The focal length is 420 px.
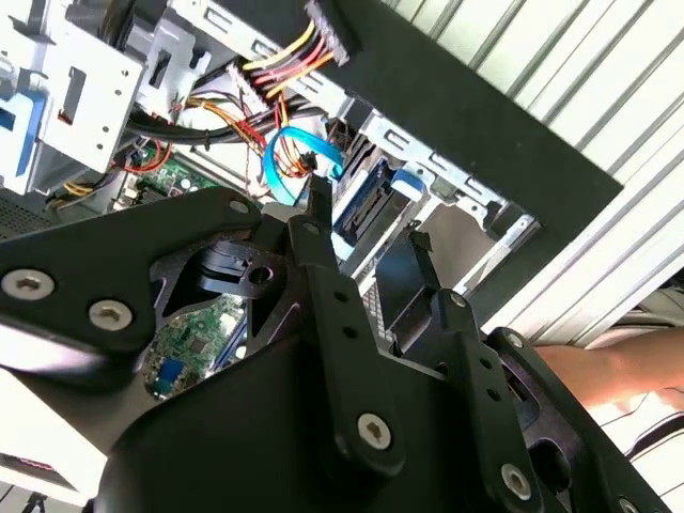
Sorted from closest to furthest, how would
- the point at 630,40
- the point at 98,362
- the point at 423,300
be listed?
the point at 98,362
the point at 423,300
the point at 630,40

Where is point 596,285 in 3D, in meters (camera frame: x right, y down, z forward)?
(0.263, 0.032, 0.430)

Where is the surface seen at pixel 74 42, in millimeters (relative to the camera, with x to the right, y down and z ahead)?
(-117, -94, 185)

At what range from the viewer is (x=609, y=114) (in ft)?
1.140

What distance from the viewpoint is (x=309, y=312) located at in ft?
0.275

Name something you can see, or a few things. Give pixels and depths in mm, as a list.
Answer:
- blue-railed disk (369,203): 230 mm

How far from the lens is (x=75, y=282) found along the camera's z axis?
66mm

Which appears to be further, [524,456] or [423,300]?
[423,300]

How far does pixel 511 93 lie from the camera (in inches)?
13.47

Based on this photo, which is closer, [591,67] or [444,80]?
[444,80]

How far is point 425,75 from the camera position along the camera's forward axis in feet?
0.579

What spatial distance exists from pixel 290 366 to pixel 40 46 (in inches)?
7.75

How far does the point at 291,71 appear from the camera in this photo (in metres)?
0.176

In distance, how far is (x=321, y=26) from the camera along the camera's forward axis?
6.13 inches

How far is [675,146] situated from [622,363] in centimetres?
22.9

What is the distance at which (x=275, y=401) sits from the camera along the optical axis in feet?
0.223

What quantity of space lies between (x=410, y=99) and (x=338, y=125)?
14.9 cm

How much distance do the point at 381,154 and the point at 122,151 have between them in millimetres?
217
